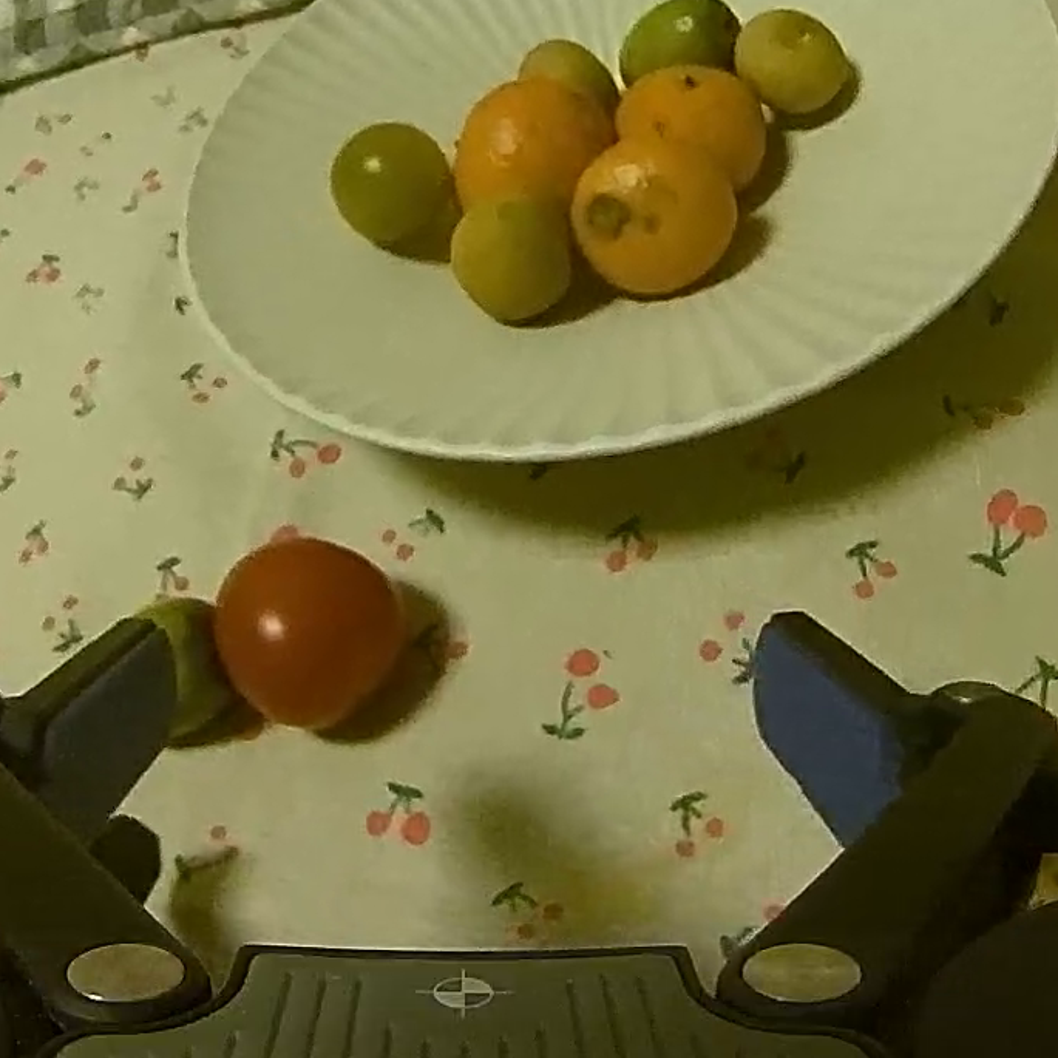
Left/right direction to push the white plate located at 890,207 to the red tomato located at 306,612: left.
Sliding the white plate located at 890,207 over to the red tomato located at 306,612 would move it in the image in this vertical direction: down.
